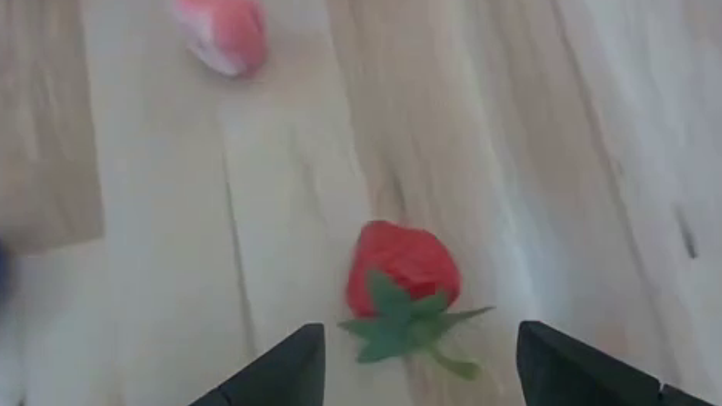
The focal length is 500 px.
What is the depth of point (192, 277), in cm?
16.3
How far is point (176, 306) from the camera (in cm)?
16.2
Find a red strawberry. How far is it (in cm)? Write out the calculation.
Location: (398, 250)
Endpoints: (350, 269), (457, 269)
Apparent span = 457 − 350 = 107 px
Actual span ≈ 2.8 cm
Depth = focal length × actual span ÷ apparent span = 500 × 2.8 ÷ 107 = 13.1 cm
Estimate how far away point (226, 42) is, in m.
0.16
